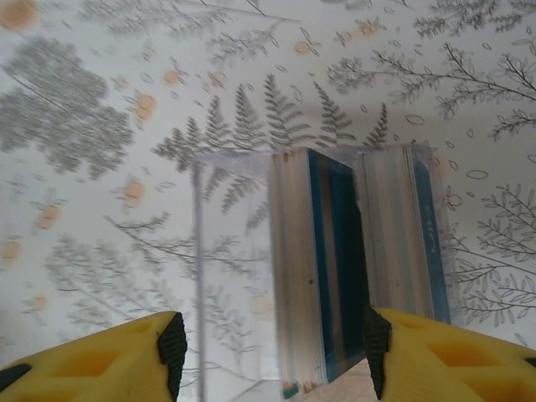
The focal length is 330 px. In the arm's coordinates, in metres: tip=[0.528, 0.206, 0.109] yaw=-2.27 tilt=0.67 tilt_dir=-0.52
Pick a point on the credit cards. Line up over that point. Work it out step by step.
Credit cards: pixel (318, 268)
Going straight down, the gripper lands at: (283, 314)
Error right in the image ≈ 0.013 m
Error up in the image ≈ 0.016 m
Image right, in the arm's axes = (cos(yaw), sin(yaw)) = (cos(-2.27), sin(-2.27)) = (-0.644, -0.765)
Image up, in the arm's axes = (-sin(yaw), cos(yaw)) = (0.765, -0.644)
Move = error right × image right + error up × image up = 0.013 × (-0.644, -0.765) + 0.016 × (0.765, -0.644) = (0.004, -0.020) m
Goal = tip + move = (0.528, 0.206) + (0.004, -0.020) = (0.532, 0.186) m
Distance to move = √(0.004² + (-0.020)²) = 0.02040 m
Already lined up (within 0.02 m)? 0.02040 ≥ 0.02, so no
